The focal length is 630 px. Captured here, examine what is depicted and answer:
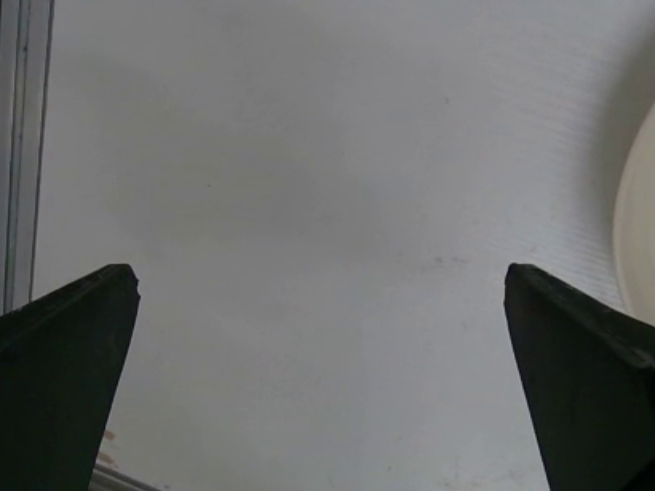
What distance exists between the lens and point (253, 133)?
274mm

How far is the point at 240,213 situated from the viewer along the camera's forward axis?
0.959ft

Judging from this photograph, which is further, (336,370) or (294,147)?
(336,370)

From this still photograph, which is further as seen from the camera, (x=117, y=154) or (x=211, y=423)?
(x=211, y=423)

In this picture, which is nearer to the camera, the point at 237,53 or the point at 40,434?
the point at 40,434

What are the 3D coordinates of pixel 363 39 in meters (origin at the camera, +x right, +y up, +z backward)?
(0.014, 0.082, -0.244)

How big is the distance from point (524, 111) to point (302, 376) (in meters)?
0.170

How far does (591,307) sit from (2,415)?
0.320 ft

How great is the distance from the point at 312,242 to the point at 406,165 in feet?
0.190

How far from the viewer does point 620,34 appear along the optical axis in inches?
8.64

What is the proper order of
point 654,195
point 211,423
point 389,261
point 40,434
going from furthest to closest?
point 211,423, point 389,261, point 654,195, point 40,434

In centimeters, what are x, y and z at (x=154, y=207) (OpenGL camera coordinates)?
(-8.4, 1.9, -30.3)

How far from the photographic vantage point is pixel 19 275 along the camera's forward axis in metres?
0.359

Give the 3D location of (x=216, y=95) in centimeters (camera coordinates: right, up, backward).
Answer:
(-4.8, 6.6, -27.0)

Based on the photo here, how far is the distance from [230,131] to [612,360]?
0.702 feet

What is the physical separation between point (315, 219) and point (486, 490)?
0.543ft

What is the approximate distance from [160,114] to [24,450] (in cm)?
20.3

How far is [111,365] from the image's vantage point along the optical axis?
140 mm

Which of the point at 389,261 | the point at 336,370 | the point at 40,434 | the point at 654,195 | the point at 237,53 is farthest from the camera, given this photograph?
the point at 336,370

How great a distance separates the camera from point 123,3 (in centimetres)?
26.4

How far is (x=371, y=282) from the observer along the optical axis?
290 millimetres

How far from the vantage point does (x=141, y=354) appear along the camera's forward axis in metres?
0.346

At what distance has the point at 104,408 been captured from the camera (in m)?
0.136
